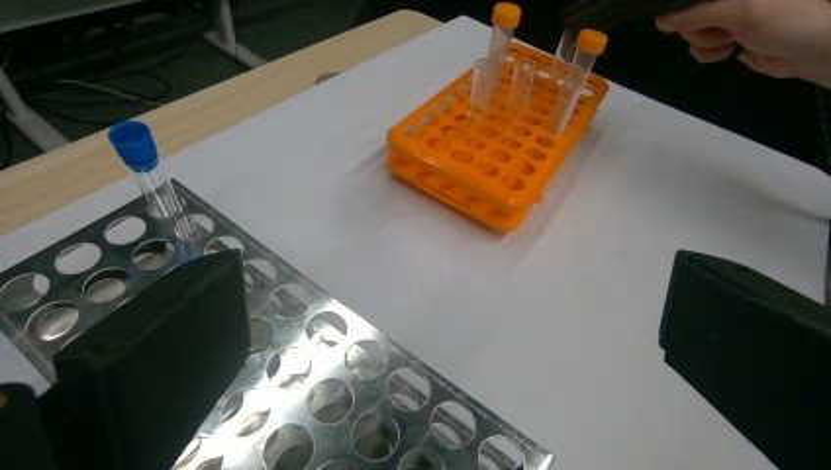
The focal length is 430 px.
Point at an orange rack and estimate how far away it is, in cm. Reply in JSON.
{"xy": [483, 161], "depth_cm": 33.2}
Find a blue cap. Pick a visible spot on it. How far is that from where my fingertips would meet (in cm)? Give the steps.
Where the fingertips would meet: pixel (451, 263), depth ≈ 11.4 cm
Blue cap: pixel (130, 138), depth ≈ 18.7 cm
Forward = object depth − fingertip depth = 18.7 − 11.4 = 7.3 cm
Right of the fingertips ≈ -13.6 cm
Down from the fingertips ≈ -5.0 cm
Total distance = √(forward² + right² + down²) = √(7.3² + (-13.6)² + (-5.0)²) = 16.2 cm
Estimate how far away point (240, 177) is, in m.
0.354
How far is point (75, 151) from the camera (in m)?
0.377
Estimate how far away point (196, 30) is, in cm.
179.4
